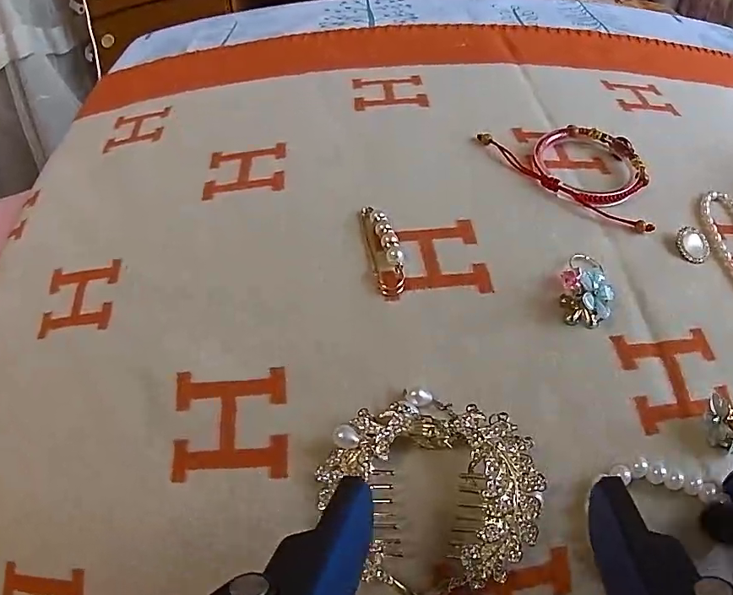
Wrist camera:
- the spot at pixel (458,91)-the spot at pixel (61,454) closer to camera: The spot at pixel (61,454).
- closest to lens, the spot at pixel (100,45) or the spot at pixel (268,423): The spot at pixel (268,423).
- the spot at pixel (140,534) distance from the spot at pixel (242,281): 11 centimeters.
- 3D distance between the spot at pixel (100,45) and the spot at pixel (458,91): 101 centimeters.
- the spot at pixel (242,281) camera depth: 23 centimeters.
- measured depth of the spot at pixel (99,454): 18 centimeters.
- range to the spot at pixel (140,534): 16 centimeters.
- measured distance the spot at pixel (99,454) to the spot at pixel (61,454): 2 centimeters.
